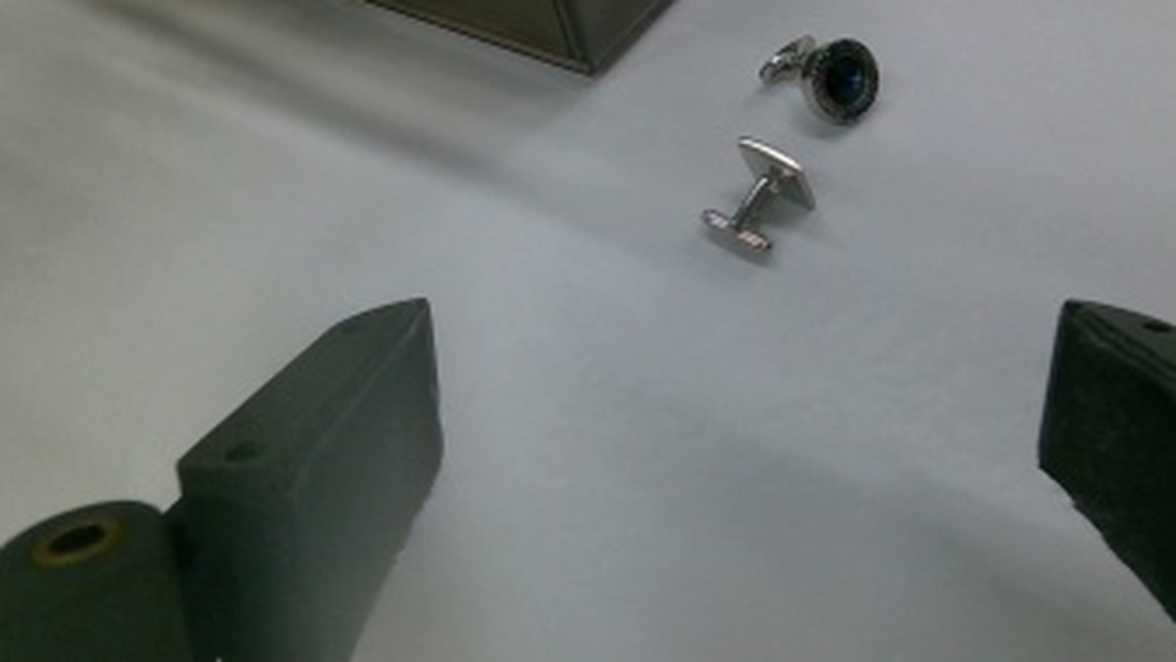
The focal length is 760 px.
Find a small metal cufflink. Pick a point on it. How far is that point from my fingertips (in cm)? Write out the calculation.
Where the fingertips would meet: pixel (730, 334), depth ≈ 11.2 cm
Small metal cufflink: pixel (834, 68), depth ≈ 16.9 cm
Ahead = object depth - fingertip depth = 16.9 - 11.2 = 5.7 cm
Right of the fingertips ≈ 2.8 cm
Down from the fingertips ≈ -5.6 cm
Straight-line distance = √(ahead² + right² + down²) = √(5.7² + 2.8² + (-5.6)²) = 8.5 cm
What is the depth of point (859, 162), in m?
0.17
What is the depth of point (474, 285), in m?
0.17
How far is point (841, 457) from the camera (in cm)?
13.3
